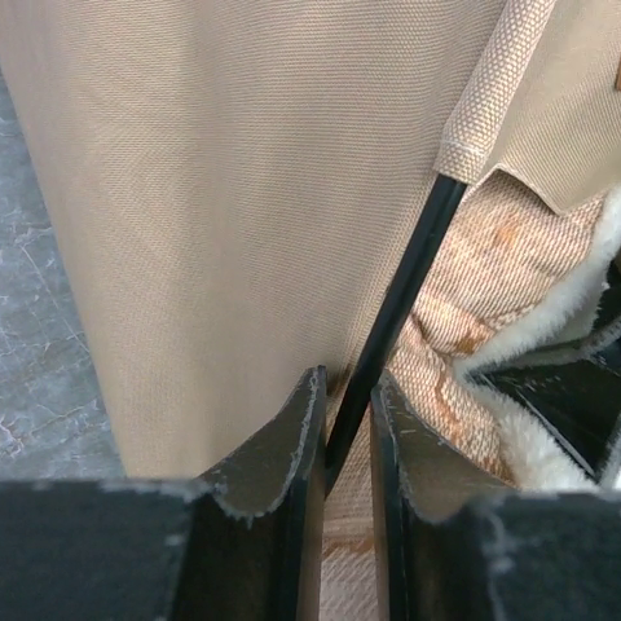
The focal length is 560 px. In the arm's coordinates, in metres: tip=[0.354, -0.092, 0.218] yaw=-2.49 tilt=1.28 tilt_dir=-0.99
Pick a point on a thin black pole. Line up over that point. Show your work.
Thin black pole: pixel (449, 188)
Spot straight below the gripper: (350, 381)
Error right in the image ≈ 0.009 m
Error up in the image ≈ 0.028 m
Image right, in the arm's axes = (cos(yaw), sin(yaw)) = (cos(-2.49), sin(-2.49)) = (-0.795, -0.606)
Image up, in the arm's axes = (-sin(yaw), cos(yaw)) = (0.606, -0.795)
Move = error right × image right + error up × image up = 0.009 × (-0.795, -0.606) + 0.028 × (0.606, -0.795) = (0.010, -0.028) m
Target = tip + move = (0.354, -0.092) + (0.010, -0.028) = (0.364, -0.120) m
Length of the move = √(0.010² + (-0.028)²) = 0.030 m
Lined up to begin with (within 0.02 m)? 0.030 ≥ 0.02, so no
